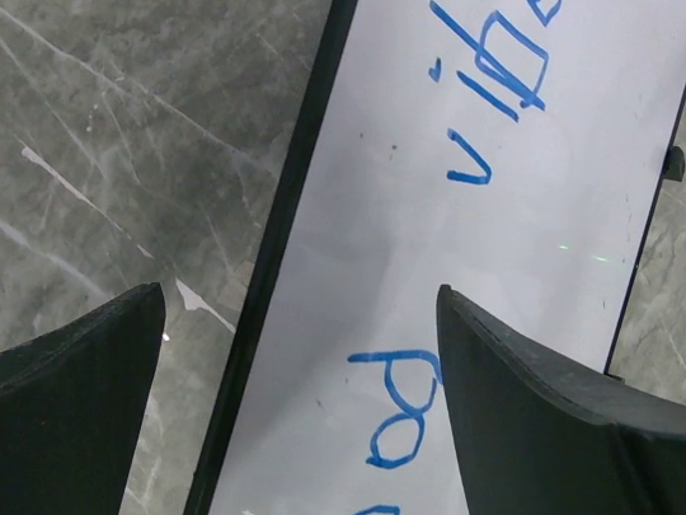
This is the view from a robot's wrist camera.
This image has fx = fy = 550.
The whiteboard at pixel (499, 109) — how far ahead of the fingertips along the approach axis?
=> about 8.6 cm
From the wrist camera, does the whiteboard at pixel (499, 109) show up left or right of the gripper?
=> right
